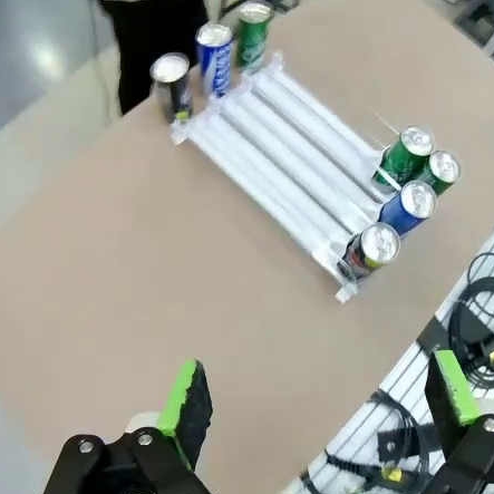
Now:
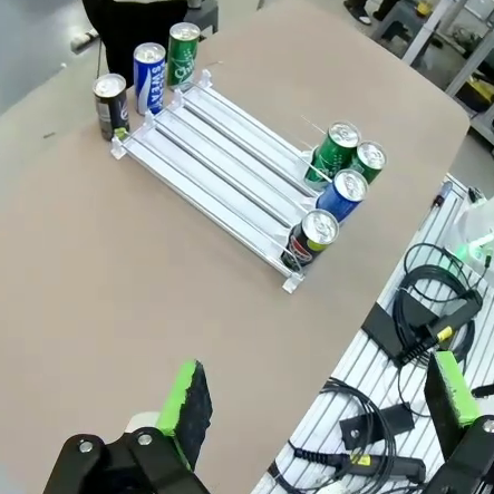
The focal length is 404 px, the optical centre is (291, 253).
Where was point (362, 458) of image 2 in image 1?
[394, 472]
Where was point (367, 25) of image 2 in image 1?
[453, 5]
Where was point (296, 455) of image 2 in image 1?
[328, 462]
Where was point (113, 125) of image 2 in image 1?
[174, 109]
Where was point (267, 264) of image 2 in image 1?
[322, 270]
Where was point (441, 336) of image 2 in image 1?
[493, 356]
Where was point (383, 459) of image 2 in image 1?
[414, 476]
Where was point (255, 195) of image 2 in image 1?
[318, 194]
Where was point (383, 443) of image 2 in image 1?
[416, 458]
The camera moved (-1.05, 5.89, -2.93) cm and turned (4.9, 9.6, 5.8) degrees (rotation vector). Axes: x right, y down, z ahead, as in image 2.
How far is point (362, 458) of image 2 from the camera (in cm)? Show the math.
In image 1: (394, 472)
Lens distortion: too large to triangulate
Depth ≈ 66.5 cm
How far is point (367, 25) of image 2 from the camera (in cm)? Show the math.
In image 1: (453, 5)
Lens distortion: too large to triangulate
Depth ≈ 250.9 cm
